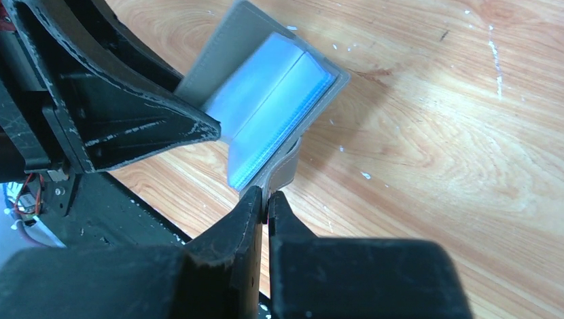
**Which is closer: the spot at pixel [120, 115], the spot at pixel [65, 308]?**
The spot at pixel [65, 308]

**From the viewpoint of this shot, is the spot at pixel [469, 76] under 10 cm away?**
No

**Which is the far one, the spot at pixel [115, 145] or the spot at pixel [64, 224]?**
The spot at pixel [64, 224]

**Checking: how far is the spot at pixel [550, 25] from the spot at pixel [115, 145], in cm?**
Approx. 25.8 cm

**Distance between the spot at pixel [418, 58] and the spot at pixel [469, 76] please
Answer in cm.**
Approx. 3.2 cm

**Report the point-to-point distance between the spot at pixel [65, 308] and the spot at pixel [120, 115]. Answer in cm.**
Approx. 15.0 cm

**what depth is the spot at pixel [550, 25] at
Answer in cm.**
Approx. 16.4 cm

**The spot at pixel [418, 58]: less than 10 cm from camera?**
No

